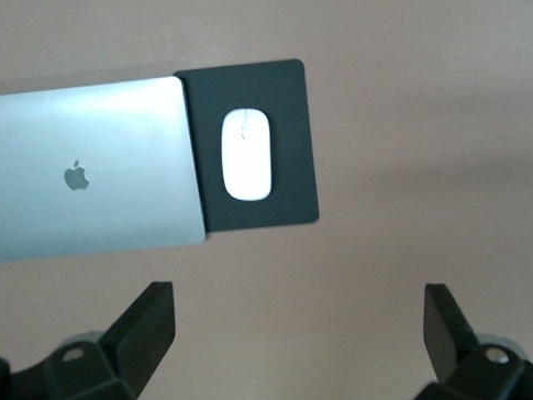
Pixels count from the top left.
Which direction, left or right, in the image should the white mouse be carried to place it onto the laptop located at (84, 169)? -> Left
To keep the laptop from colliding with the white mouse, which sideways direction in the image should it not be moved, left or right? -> Right
